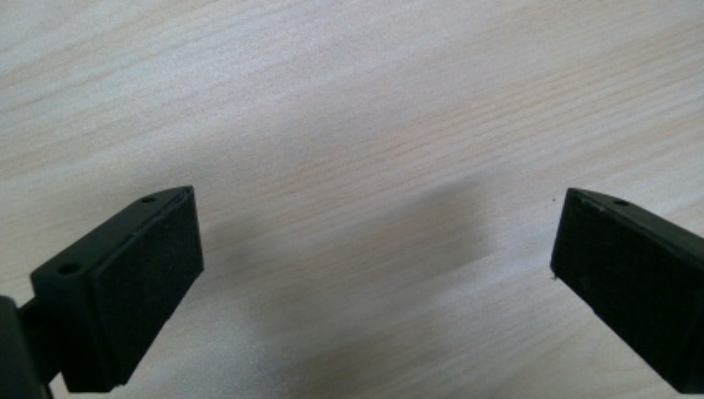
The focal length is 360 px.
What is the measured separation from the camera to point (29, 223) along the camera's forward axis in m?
0.11

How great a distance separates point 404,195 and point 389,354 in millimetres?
52

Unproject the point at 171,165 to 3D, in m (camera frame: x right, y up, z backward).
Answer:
(-0.056, 0.011, -0.111)

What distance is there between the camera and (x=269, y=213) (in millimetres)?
113

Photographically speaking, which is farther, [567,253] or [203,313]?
[203,313]

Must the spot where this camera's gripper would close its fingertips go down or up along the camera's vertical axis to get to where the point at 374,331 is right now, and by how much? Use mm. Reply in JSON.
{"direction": "down", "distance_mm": 41}

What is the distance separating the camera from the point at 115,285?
60mm

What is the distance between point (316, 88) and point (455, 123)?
0.05 metres

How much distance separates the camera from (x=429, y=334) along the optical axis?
11.8 cm

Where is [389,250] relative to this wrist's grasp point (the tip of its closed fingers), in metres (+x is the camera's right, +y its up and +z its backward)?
(0.002, -0.014, -0.005)

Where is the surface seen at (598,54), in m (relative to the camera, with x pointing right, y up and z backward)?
(0.083, 0.049, -0.121)

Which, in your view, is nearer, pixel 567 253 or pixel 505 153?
pixel 567 253

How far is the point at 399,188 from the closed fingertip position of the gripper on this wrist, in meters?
0.009

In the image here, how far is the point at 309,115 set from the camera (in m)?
0.11

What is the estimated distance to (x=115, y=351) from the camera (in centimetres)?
6.0

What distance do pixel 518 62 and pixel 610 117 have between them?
0.120ft

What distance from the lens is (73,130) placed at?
0.11 m

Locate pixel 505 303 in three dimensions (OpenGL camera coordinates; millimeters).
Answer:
(51, -34, -119)

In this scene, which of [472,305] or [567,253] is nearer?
[567,253]

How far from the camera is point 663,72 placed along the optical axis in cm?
12.2

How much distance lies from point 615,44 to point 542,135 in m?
0.04

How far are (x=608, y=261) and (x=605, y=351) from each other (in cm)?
7.9

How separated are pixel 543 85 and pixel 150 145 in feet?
0.42

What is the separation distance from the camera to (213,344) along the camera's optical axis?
113mm

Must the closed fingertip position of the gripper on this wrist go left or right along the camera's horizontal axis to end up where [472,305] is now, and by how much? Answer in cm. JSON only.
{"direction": "right", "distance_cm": 3.0}
